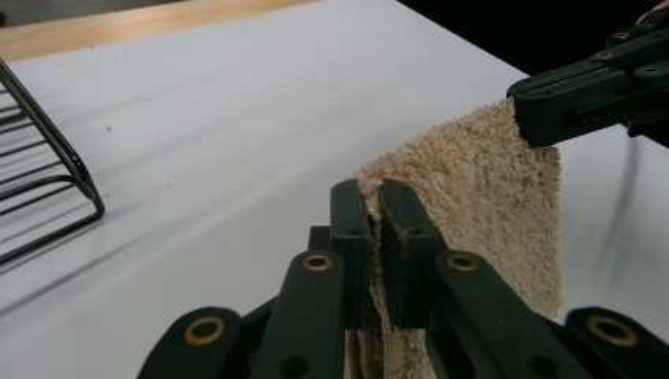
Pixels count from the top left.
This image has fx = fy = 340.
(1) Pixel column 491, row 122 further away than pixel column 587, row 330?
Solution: yes
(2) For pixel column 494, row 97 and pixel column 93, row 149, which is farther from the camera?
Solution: pixel column 494, row 97
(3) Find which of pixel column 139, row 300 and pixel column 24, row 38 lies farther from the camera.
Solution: pixel column 24, row 38
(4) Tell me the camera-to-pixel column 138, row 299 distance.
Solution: approx. 17.3 centimeters
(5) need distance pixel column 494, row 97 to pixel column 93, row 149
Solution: approx. 38.1 centimeters
